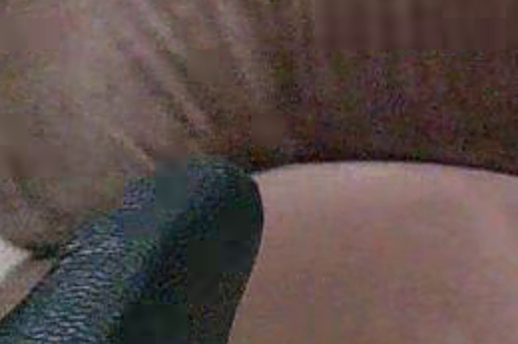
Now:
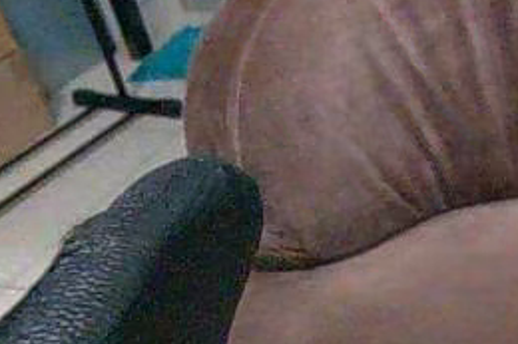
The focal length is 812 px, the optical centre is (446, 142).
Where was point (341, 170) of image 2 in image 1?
[106, 153]
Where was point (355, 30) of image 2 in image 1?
[106, 20]
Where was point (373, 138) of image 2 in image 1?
[136, 120]
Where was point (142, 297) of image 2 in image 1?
on the gripper
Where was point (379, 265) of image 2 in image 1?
hidden
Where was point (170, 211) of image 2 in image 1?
on the gripper
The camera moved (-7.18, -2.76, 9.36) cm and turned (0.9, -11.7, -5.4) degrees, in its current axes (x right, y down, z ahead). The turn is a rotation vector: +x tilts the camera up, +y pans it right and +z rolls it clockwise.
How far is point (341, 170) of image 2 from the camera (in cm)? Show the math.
In image 1: (106, 153)
Lens distortion: small
Without the rotation = (106, 153) rotated by (-0.9, 11.7, 5.4) degrees = (287, 142)
Disparity in x = 287 - 341 = -54 px
Pixels from centre = 287 - 446 = -159 px
Depth = (focal length · move right - pixels from centre · move ahead) / disparity = (812 · (-7.18) - (-159) · 9.36) / (-54) = (-5830.16 - (-1488.24)) / (-54) = -4341.92 / (-54) = 80.4 cm
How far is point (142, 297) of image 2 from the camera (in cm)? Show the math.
In image 1: it moves with the camera, so can't triangulate
Estimated depth ≈ 6.9 cm
